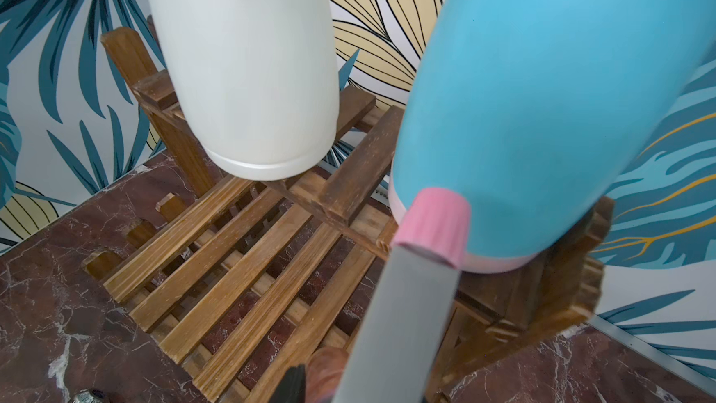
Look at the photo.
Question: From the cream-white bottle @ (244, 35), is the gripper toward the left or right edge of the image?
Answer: right

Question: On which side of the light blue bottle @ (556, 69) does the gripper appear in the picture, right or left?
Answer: left

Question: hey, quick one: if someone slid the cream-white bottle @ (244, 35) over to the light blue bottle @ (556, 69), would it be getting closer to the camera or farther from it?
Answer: closer

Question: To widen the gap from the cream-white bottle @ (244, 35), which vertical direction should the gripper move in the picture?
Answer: down

